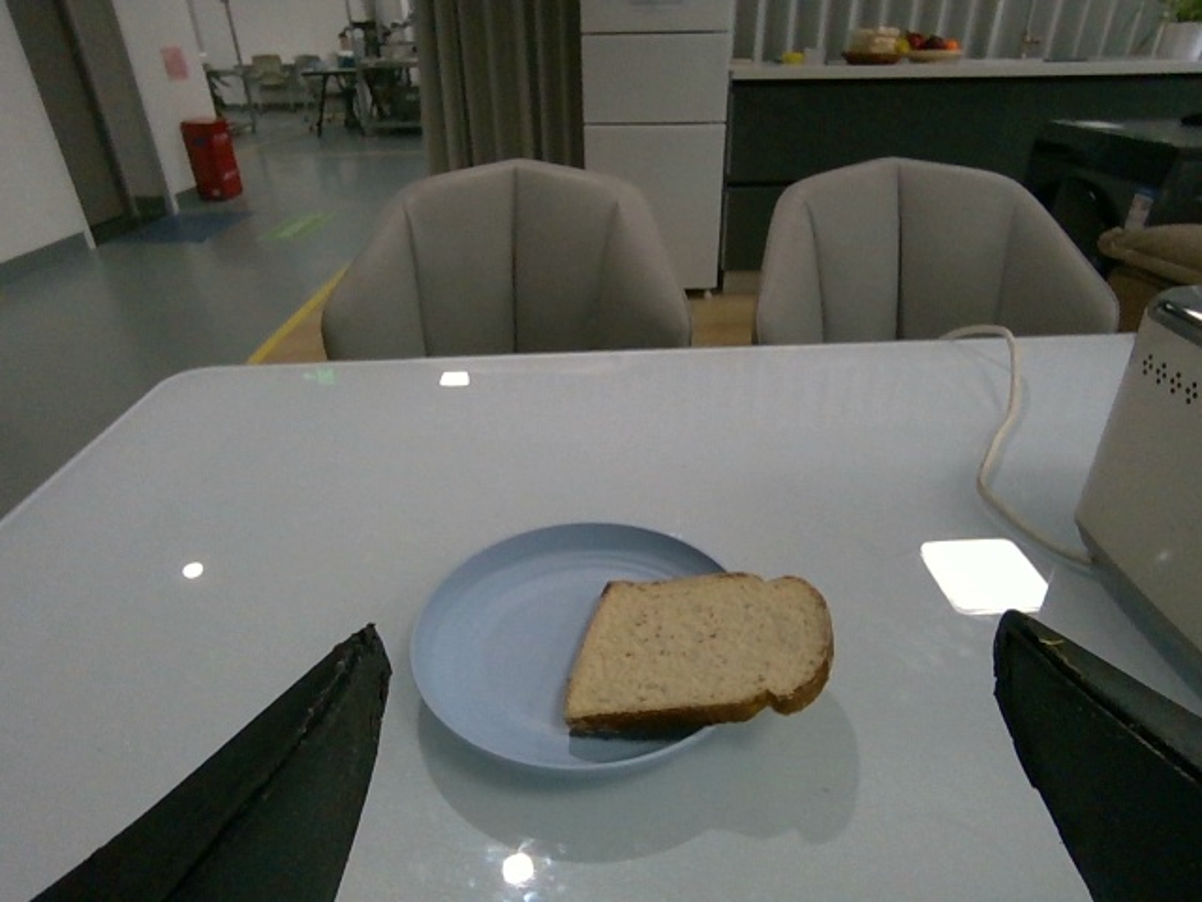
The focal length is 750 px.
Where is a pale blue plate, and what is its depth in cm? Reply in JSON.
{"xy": [498, 637], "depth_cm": 45.2}
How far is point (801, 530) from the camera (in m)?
0.548
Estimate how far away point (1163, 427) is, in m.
0.424
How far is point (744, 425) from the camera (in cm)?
69.8
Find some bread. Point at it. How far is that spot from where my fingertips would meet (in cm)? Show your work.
Where the fingertips would meet: at (667, 619), depth ≈ 10.2 cm
Bread: at (695, 649), depth ≈ 39.9 cm
Forward = object depth − fingertip depth = 39.9 − 10.2 = 29.7 cm
Right of the fingertips ≈ 4.1 cm
Down from the fingertips ≈ 7.9 cm
Total distance = √(forward² + right² + down²) = √(29.7² + 4.1² + 7.9²) = 31.0 cm
